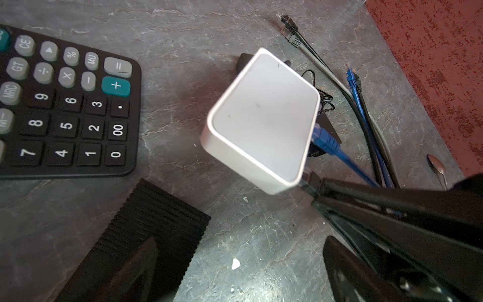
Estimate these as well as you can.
If we keep only the pixel columns to the left of the blue plug's center, is the calculator's center kept?
Answer: yes
Knock the switch into the calculator: which way does the calculator go on camera, right or left?
Answer: left
Where should a robot be, right or left of the black ribbed box located at (156, 217), to pull it away from the side edge of the picture it's nearest?
Answer: right
Which way, right or left, is the wrong direction to pan the camera to centre the black ribbed box located at (156, 217)?
Answer: right
Seen from the wrist camera, if a straight sideways move brings the gripper against the blue plug, which side of the blue plug, right or left, stays untouched?
Answer: right
